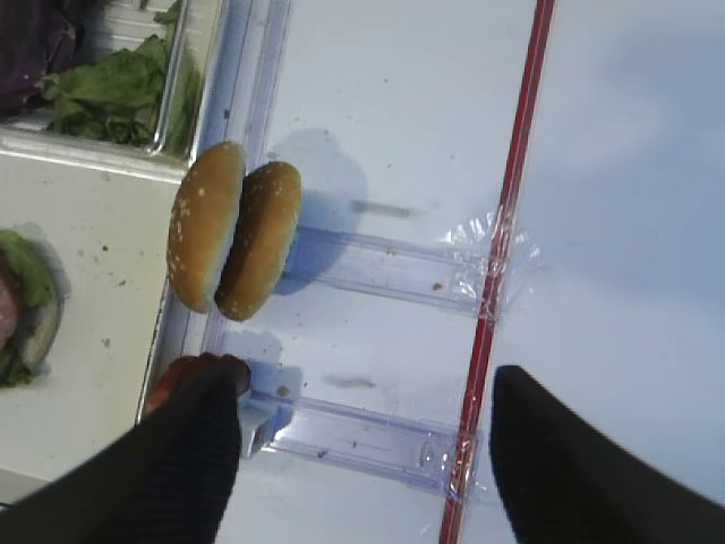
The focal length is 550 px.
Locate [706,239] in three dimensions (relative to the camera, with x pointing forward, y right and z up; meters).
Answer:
(0.322, 0.197, 0.009)

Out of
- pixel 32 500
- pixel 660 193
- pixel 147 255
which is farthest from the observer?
pixel 147 255

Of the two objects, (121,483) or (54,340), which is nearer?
(121,483)

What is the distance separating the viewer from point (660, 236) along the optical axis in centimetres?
32.5

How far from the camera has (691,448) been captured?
0.32 m

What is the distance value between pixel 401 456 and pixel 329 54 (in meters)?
0.26

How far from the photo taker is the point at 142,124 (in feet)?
1.14

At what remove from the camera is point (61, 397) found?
36.1 cm

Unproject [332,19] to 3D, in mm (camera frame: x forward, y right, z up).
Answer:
(358, -21, 151)

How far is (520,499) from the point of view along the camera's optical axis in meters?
0.10

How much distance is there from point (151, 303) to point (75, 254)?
0.06 meters

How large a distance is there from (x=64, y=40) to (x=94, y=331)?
182 mm

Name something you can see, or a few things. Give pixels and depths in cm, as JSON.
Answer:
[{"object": "paired bun halves", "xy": [235, 240], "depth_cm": 27.1}, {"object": "desk", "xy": [634, 227], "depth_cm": 32.8}]

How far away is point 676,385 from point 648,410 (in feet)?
0.07

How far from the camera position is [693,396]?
31.7 cm

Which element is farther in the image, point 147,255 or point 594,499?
point 147,255

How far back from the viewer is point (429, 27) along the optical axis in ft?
1.15

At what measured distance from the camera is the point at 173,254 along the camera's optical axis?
251 mm
